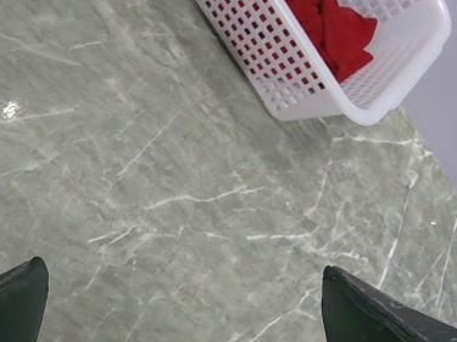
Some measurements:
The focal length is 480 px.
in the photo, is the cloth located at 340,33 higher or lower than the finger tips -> Higher.
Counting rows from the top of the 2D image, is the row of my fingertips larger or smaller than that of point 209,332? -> Smaller.
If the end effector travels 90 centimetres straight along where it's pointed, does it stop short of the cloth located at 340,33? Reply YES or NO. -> NO.
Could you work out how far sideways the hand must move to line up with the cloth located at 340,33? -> 149 millimetres right.
